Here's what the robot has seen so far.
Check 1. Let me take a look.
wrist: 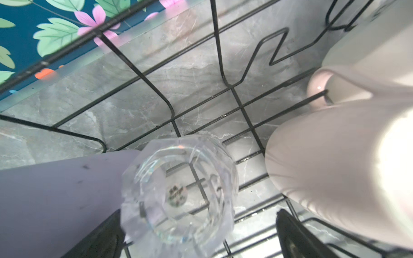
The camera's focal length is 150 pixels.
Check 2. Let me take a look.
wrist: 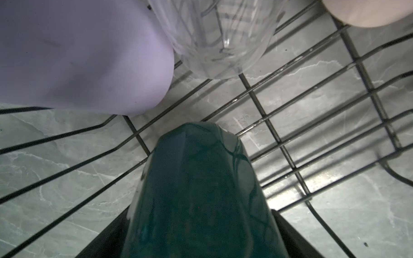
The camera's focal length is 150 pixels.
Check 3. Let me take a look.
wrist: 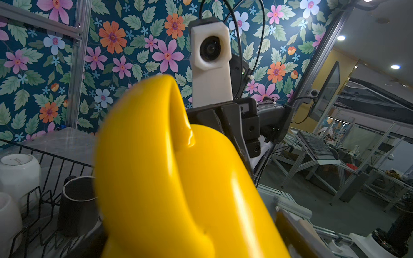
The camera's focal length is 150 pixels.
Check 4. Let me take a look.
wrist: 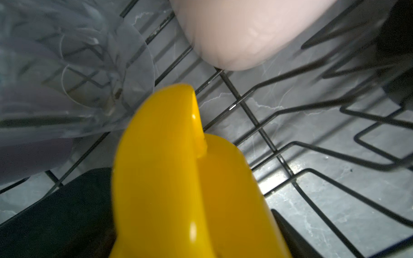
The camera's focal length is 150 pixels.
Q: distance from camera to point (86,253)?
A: About 0.053 metres.
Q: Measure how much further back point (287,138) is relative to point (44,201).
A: About 0.043 metres.
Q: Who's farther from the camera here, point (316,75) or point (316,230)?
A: Point (316,230).
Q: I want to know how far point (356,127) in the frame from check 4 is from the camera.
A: About 0.137 metres.
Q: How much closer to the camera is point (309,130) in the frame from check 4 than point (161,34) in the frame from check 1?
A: 0.089 metres.
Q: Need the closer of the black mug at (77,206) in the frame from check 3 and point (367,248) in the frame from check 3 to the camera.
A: The black mug at (77,206) in the frame from check 3.
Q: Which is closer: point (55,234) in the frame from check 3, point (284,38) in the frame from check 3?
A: Point (55,234) in the frame from check 3.
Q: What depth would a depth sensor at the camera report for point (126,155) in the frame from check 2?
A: About 0.174 metres.
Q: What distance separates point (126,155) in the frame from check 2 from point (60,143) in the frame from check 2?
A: About 0.088 metres.
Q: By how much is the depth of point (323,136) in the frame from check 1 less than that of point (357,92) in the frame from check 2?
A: 0.058 metres.
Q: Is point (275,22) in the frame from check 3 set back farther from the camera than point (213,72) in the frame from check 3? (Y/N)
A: Y.
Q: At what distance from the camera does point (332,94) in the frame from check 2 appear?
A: About 0.144 metres.
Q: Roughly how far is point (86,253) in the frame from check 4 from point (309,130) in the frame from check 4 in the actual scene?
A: About 0.168 metres.
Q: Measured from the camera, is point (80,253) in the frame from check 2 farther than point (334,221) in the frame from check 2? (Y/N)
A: N.
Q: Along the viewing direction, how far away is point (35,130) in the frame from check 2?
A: About 0.181 metres.
